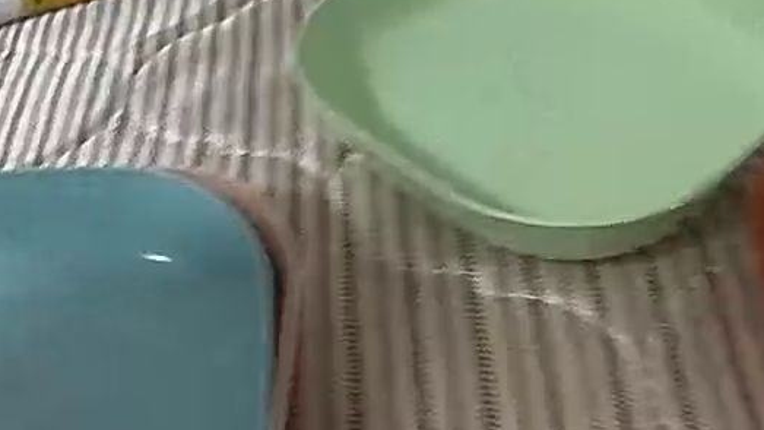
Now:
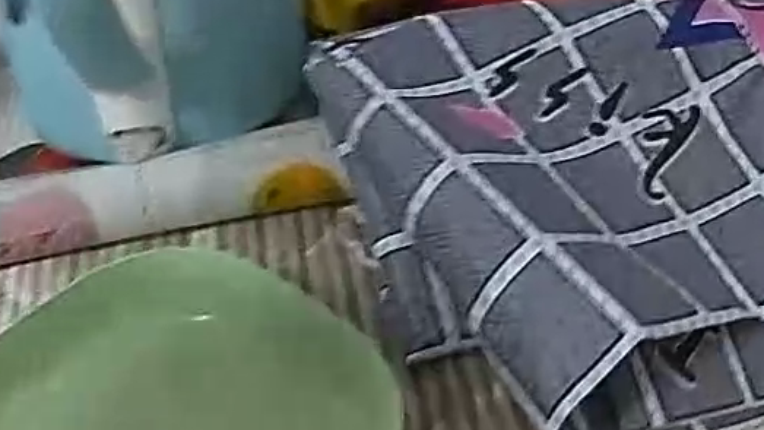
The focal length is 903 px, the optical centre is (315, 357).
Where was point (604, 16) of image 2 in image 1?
out of view
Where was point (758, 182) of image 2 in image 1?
out of view
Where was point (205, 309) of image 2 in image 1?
out of view
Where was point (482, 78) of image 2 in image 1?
out of view
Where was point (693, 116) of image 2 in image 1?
out of view
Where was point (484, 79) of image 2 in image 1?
out of view
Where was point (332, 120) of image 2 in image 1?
out of view
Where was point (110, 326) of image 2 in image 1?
out of view
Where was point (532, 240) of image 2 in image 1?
out of view
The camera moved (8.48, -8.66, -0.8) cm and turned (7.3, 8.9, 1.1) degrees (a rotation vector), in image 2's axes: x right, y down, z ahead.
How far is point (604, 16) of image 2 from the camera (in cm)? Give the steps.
In image 1: out of view, so can't triangulate
Estimated depth ≈ 32.0 cm
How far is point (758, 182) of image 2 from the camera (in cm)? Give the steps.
In image 1: out of view, so can't triangulate
Estimated depth ≈ 30.7 cm
